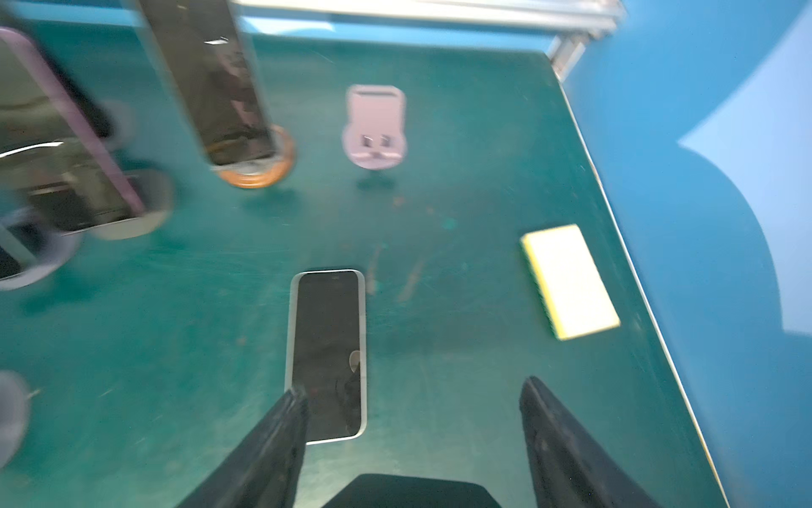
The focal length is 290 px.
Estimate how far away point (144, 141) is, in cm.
35.1
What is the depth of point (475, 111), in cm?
43.8
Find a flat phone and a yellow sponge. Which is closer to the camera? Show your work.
Flat phone: pixel (327, 352), depth ≈ 28.4 cm
Yellow sponge: pixel (569, 282), depth ≈ 32.6 cm
Depths: 28.4 < 32.6
Answer: flat phone
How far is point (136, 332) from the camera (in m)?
0.274
